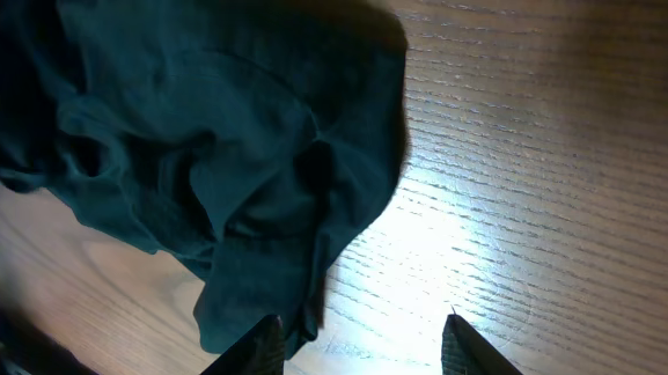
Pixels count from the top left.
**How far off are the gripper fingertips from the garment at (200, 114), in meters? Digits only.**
0.138

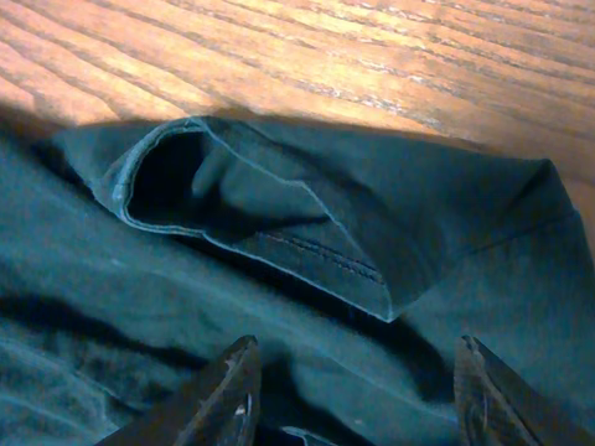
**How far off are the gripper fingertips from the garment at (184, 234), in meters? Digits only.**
0.094

